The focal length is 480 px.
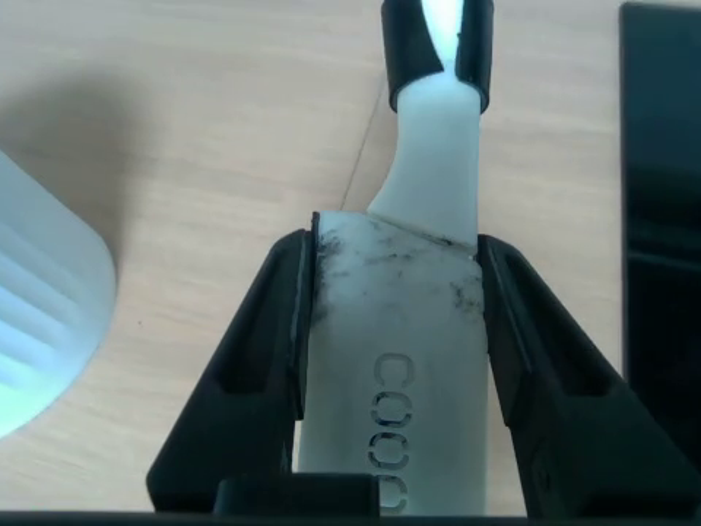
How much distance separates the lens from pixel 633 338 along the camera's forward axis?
29.6 centimetres

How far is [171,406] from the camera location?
11.74 inches

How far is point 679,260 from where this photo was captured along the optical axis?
31.4 cm

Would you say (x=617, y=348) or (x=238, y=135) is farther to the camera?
(x=238, y=135)

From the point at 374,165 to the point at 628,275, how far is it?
0.655ft

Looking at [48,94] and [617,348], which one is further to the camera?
[48,94]

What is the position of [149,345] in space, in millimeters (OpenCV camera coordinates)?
(-134, 55, 319)

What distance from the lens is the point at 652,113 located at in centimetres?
36.2

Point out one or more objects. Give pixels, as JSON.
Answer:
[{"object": "knife", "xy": [397, 306]}]

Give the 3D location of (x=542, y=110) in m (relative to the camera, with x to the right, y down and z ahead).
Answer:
(0.158, -0.126, 0.388)

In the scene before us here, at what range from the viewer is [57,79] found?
0.47 meters

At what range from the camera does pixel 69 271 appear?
0.28 meters

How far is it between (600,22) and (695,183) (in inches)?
6.85

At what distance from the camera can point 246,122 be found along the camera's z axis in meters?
0.42

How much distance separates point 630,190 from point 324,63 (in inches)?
11.16

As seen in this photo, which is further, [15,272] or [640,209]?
[640,209]

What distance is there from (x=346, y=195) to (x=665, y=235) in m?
0.23

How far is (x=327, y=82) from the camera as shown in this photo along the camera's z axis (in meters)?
0.43
